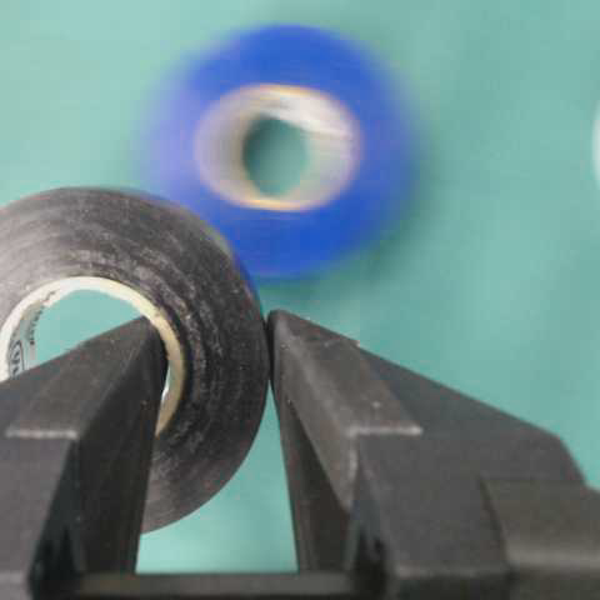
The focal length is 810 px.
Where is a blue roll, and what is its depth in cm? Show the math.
Position in the image: (304, 78)
Endpoints: (192, 63), (383, 226)
Apparent size = √((383 − 192)² + (226 − 63)²) = 251 px
Actual size ≈ 7.3 cm
Distance = focal length × actual size ÷ apparent size = 810 × 7.3 ÷ 251 = 23.6 cm
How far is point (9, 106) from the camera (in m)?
0.254
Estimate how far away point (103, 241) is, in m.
0.151
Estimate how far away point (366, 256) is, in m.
0.246
